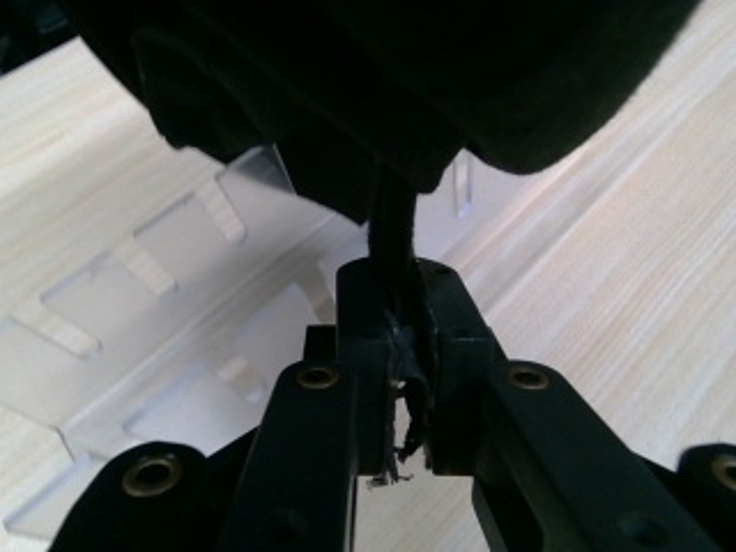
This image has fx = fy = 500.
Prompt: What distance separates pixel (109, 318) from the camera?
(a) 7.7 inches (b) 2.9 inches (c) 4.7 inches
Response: a

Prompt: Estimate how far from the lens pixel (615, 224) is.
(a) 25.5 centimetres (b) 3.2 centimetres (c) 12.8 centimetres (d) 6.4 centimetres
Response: a

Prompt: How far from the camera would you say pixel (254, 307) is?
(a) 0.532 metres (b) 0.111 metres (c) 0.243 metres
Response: c

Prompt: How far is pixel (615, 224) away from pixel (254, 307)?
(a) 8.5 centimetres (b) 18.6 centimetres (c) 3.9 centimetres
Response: b

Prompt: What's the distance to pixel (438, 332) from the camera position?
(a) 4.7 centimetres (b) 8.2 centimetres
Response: b

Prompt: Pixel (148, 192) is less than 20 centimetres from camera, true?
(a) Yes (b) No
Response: b

